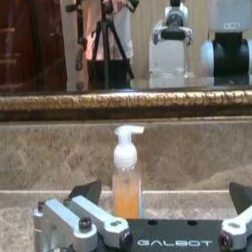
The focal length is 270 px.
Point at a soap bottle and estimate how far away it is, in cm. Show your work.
Position in the image: (126, 175)
Endpoints: (114, 170), (138, 171)
Size in pixels = √((138 − 114)² + (171 − 170)²) = 24 px
Physical size ≈ 4.3 cm
Distance from the camera = focal length × physical size ÷ size in pixels = 270 × 4.3 ÷ 24 = 48.4 cm
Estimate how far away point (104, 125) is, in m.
0.58
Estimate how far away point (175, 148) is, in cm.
57.9
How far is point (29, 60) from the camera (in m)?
1.96
